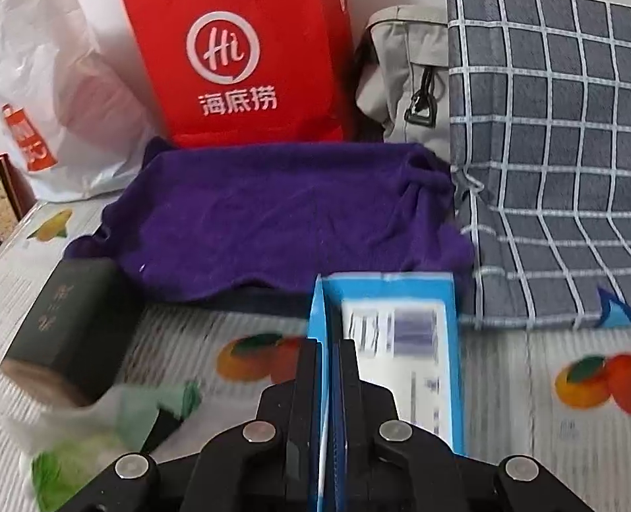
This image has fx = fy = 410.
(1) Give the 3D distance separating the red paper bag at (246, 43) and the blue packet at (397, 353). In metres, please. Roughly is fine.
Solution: Just about 0.34 metres.
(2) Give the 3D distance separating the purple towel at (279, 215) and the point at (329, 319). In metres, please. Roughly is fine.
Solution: Just about 0.19 metres.
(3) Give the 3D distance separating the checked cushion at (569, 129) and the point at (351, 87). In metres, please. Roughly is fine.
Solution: Just about 0.24 metres.
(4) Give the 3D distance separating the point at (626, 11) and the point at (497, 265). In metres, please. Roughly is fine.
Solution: Just about 0.29 metres.
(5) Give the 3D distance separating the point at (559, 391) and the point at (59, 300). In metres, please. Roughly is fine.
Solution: Just about 0.38 metres.
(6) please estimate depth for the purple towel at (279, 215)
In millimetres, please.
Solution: Somewhere near 404 millimetres.
